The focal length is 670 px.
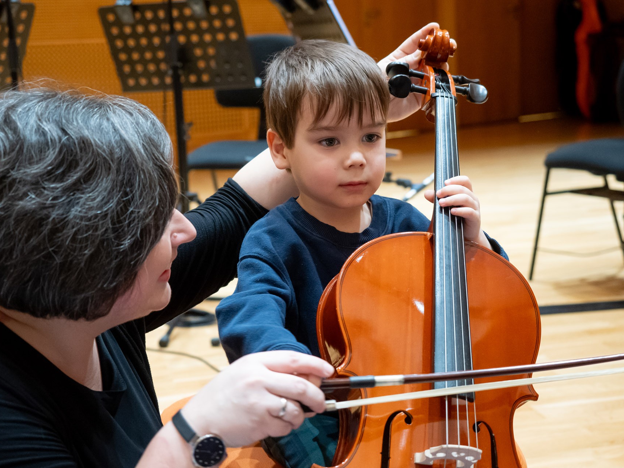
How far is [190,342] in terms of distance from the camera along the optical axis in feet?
9.23

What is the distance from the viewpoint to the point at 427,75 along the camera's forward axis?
1.18 metres

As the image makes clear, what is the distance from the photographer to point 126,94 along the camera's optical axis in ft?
18.0

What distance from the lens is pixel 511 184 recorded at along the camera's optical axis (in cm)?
518

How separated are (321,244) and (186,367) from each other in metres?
1.61

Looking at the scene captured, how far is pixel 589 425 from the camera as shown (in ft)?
6.66

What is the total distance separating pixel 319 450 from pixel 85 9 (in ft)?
19.0

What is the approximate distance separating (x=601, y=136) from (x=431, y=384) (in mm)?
6684

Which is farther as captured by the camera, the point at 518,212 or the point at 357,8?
the point at 357,8

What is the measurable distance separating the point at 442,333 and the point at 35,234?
528 millimetres

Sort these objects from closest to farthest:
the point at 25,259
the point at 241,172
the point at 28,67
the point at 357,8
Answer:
1. the point at 25,259
2. the point at 241,172
3. the point at 28,67
4. the point at 357,8

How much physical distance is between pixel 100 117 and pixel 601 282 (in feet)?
9.81

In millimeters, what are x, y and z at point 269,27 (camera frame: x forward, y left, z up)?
(6637, 420, 2040)

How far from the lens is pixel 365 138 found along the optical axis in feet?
3.71

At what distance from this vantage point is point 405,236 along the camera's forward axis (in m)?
1.03

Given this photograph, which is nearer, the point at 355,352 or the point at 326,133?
the point at 355,352

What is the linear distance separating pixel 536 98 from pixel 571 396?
6.78m

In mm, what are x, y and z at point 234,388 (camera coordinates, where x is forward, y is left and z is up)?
(684, 79, -158)

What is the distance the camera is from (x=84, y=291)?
73cm

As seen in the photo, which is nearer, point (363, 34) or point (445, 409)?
point (445, 409)

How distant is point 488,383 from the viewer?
2.55 ft

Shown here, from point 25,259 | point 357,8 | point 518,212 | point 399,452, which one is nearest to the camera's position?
point 25,259

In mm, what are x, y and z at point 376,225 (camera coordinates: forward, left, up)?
(1181, -113, 15)
